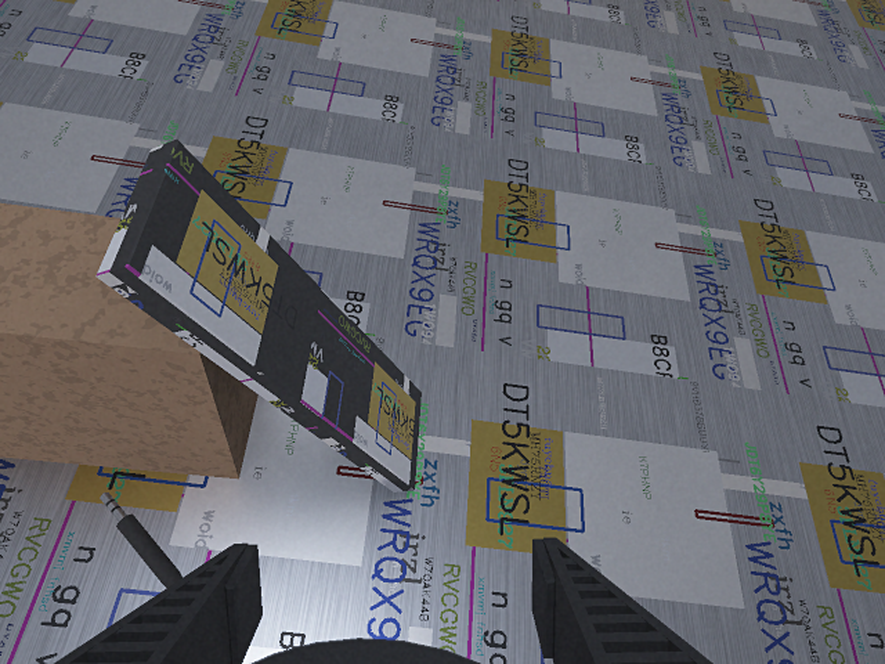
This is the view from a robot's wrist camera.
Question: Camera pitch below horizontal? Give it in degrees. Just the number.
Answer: 56

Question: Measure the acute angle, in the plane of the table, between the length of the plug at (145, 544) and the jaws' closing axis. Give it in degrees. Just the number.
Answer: 44

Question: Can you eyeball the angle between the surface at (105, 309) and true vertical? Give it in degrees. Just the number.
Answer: 90

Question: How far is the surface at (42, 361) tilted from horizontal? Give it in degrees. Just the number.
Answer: 90

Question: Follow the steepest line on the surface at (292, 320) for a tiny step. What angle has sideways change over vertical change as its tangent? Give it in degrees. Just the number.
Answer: 33

